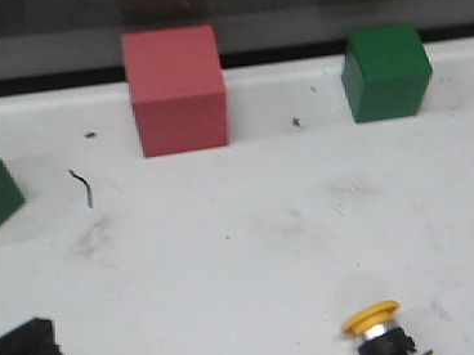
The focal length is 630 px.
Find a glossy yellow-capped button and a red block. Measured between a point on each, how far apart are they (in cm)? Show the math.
Glossy yellow-capped button: pixel (381, 311), depth ≈ 36.4 cm
Red block: pixel (173, 63), depth ≈ 40.6 cm
Gap across the image ≈ 20.1 cm
Depth gap = 40.6 - 36.4 = 4.2 cm
Total distance = sqrt(gap across the image^2 + depth gap^2) = sqrt(20.1^2 + 4.2^2) = 20.5 cm
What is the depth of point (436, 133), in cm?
46.7
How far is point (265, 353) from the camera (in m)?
0.378
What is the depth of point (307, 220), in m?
0.425
